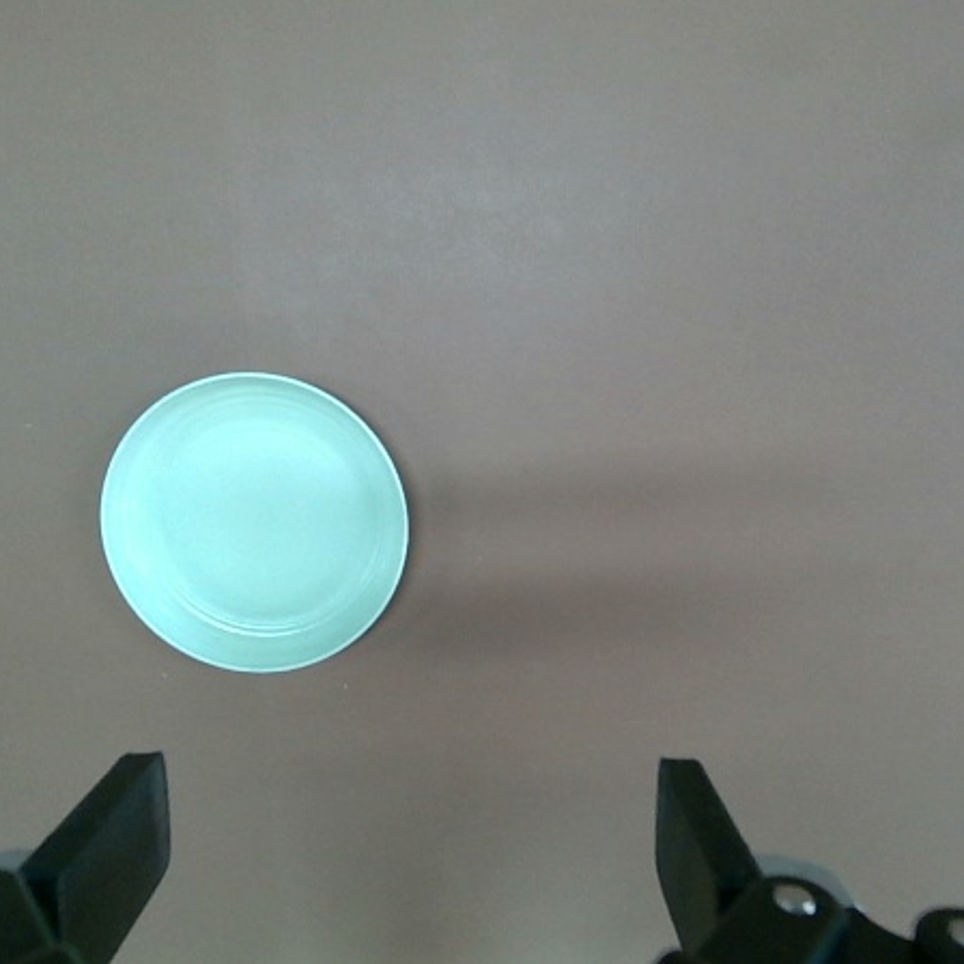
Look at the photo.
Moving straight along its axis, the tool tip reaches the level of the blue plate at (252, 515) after 39 centimeters.
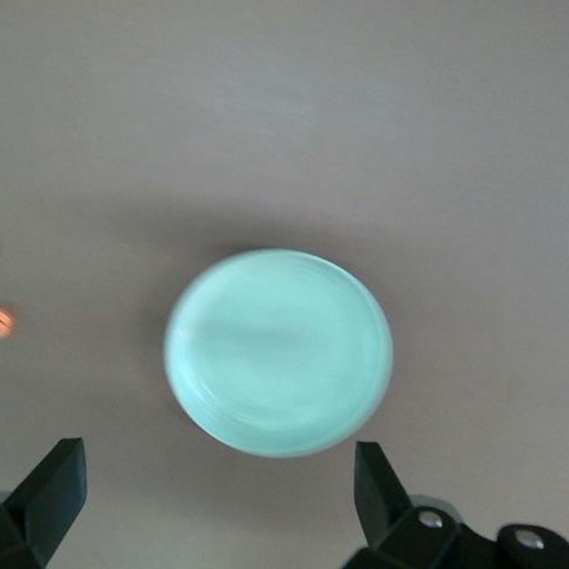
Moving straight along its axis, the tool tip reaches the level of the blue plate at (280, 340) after 26 centimeters.
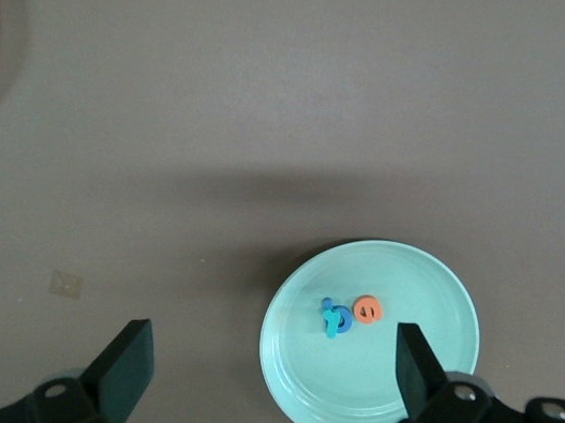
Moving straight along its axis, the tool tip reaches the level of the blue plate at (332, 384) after 21 centimeters.
